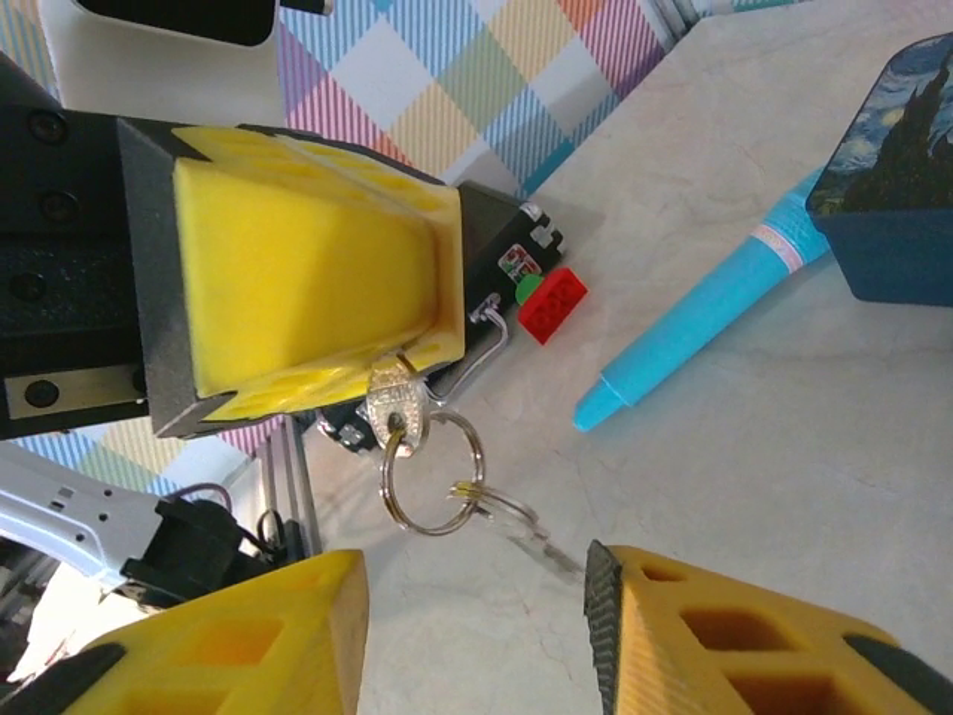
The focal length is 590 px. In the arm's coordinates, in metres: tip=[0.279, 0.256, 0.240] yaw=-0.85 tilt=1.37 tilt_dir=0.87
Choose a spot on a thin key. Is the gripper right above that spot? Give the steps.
Thin key: pixel (511, 517)
Spot straight below the gripper: below the picture
Error right in the picture ≈ -0.140 m
Error up in the picture ≈ 0.196 m
Picture right, in the arm's axes = (cos(yaw), sin(yaw)) = (cos(-0.85), sin(-0.85)) = (0.660, -0.751)
Picture up, in the arm's axes = (-sin(yaw), cos(yaw)) = (0.751, 0.660)
Move = error right × picture right + error up × picture up = -0.140 × (0.660, -0.751) + 0.196 × (0.751, 0.660) = (0.055, 0.235) m
New position = tip + move = (0.279, 0.256) + (0.055, 0.235) = (0.334, 0.491) m
Length of the move = √(0.055² + 0.235²) = 0.241 m
Lined up (within 0.02 m)? 0.241 ≥ 0.02, so no
